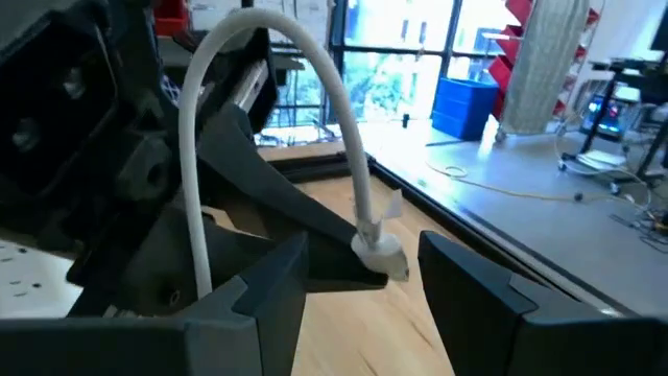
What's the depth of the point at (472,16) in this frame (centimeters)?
369.6 cm
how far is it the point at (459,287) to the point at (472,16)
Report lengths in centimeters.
435.2 cm
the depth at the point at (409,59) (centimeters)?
363.9 cm
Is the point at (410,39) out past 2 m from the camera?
yes
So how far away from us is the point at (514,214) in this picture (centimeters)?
241.9 cm
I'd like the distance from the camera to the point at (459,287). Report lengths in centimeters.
7.9 cm
